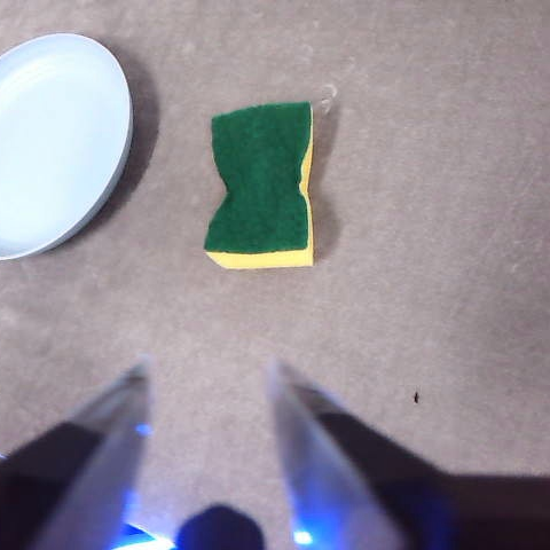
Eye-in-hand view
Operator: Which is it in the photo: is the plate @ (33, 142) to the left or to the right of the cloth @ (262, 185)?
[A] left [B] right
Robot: A
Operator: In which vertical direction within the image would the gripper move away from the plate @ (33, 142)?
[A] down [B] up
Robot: A
